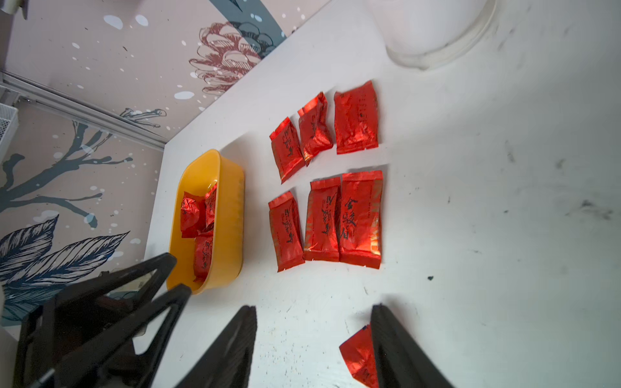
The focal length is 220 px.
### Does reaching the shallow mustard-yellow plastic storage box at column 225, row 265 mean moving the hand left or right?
Left.

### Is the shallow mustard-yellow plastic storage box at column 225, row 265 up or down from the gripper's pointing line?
Down.

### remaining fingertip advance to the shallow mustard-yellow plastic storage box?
19.9 cm.

